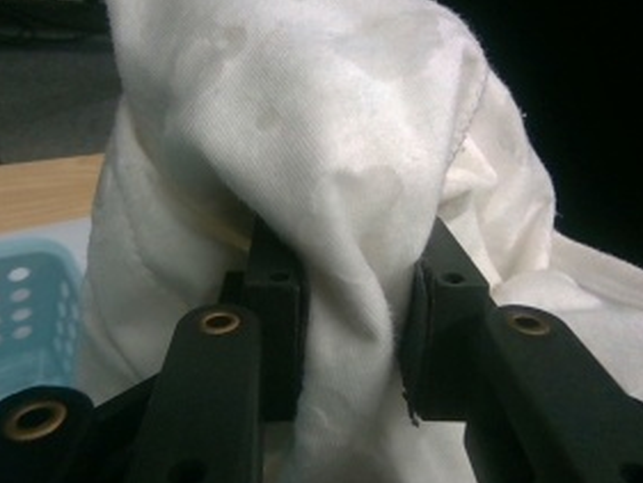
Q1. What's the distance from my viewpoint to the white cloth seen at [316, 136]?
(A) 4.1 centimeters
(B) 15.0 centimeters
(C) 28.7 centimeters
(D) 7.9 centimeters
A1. (D) 7.9 centimeters

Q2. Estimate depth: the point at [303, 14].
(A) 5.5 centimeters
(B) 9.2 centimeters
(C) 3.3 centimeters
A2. (B) 9.2 centimeters

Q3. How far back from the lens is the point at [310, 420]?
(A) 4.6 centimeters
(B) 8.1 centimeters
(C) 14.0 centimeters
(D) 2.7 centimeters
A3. (B) 8.1 centimeters

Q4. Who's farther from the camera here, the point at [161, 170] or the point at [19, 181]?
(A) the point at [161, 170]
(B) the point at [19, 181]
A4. (B) the point at [19, 181]

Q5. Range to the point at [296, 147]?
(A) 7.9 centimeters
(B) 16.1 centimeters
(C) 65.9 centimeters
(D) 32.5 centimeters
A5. (A) 7.9 centimeters

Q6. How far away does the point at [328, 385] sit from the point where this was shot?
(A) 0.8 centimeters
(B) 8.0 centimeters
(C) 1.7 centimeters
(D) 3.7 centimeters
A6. (B) 8.0 centimeters

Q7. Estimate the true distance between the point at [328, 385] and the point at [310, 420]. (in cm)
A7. 0.7 centimeters.

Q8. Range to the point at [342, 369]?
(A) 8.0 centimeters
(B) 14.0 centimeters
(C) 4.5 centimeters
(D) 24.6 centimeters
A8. (A) 8.0 centimeters

